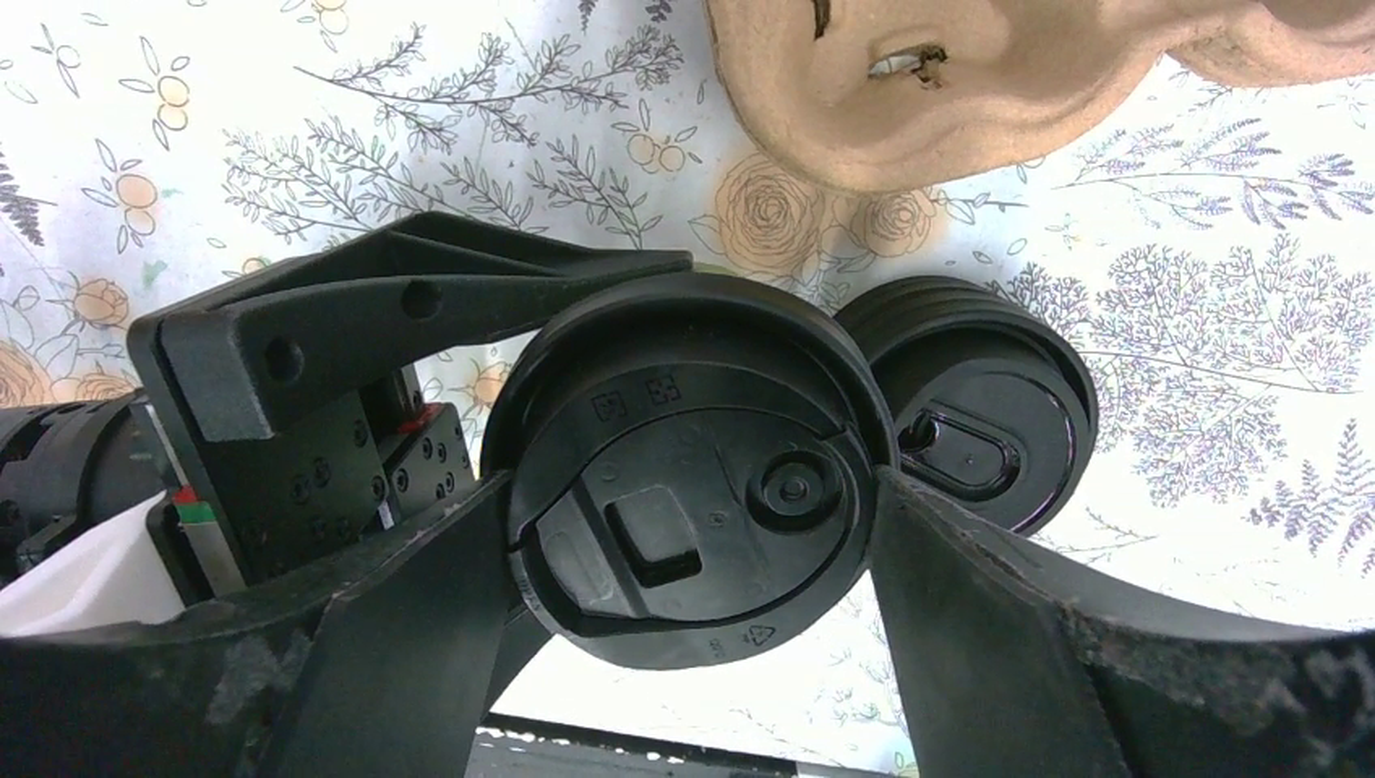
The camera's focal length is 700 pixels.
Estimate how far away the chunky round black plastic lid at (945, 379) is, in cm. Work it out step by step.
Physical size: about 8.8 cm
Opposite edges: (839, 316), (1086, 463)
Size in pixels = sqrt((1086 - 839)^2 + (463 - 316)^2) = 287 px
Distance from the camera = focal length * physical size / size in pixels = 700 * 8.8 / 287 = 21.5 cm
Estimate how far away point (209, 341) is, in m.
0.105
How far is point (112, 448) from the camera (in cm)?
15.3
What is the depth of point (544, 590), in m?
0.143
